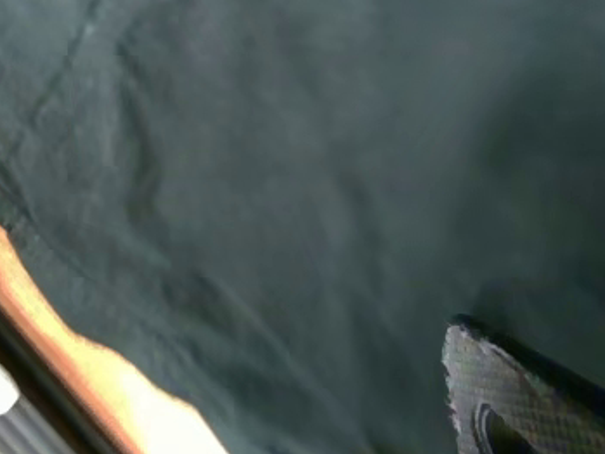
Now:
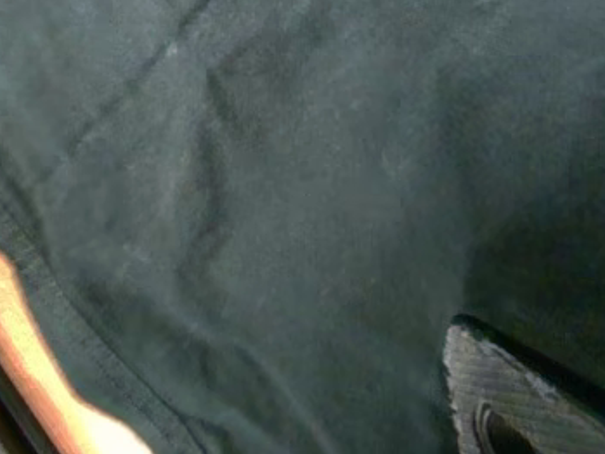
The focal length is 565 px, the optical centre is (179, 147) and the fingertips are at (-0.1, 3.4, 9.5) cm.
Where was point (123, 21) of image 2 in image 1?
[51, 14]
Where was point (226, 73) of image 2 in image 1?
[130, 41]
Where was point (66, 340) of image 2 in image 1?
[57, 286]
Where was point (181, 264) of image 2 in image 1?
[129, 202]
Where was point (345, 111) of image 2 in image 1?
[221, 57]
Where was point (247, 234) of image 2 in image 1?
[175, 170]
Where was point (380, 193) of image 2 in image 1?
[264, 120]
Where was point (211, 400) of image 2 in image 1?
[176, 315]
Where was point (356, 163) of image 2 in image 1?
[239, 97]
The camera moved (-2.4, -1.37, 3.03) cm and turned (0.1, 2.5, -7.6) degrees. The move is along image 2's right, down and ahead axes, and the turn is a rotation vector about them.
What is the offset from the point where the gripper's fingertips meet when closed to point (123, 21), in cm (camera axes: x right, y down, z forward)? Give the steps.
Match in image 1: (51, 14)
Lens distortion: small
Without the rotation = (51, 14) rotated by (-0.1, -2.5, 7.6) degrees = (44, -4)
Parallax in x = 44 - 123 = -79 px
Pixels from centre = 44 - 179 = -135 px
Depth = (focal length * move right - pixels from centre * move ahead) / parallax = (565 * (-2.4) - (-135) * 3.03) / (-79) = (-1356 - (-409.05)) / (-79) = -946.95 / (-79) = 12.0 cm
Right of the camera = (x - centre x) * depth / focal length = (123 - 179) * 12.0 / 565 = -1.2 cm
Down from the camera = (y - centre y) * depth / focal length = (21 - 147) * 12.0 / 565 = -2.7 cm
Offset = (right, down, depth) - fingertips = (-1.2, -2.7, 12.0) - (-0.1, 3.4, 9.5) = (-1.1, -6.1, 2.5) cm
If I closed now, would that point be between the fingertips? no
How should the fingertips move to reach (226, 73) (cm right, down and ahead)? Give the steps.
Match in image 1: (130, 41)
Lens distortion: small
Without the rotation = (130, 41) rotated by (-0.1, -2.5, 7.6) degrees = (120, 34)
Parallax in x = 120 - 226 = -106 px
Pixels from centre = 120 - 179 = -59 px
Depth = (focal length * move right - pixels from centre * move ahead) / parallax = (565 * (-2.4) - (-59) * 3.03) / (-106) = (-1356 - (-178.77)) / (-106) = -1177.23 / (-106) = 11.1 cm
Right of the camera = (x - centre x) * depth / focal length = (226 - 179) * 11.1 / 565 = 0.9 cm
Down from the camera = (y - centre y) * depth / focal length = (73 - 147) * 11.1 / 565 = -1.5 cm
Offset = (right, down, depth) - fingertips = (0.9, -1.5, 11.1) - (-0.1, 3.4, 9.5) = (1.0, -4.9, 1.6) cm
If I closed now, would that point be between the fingertips? no
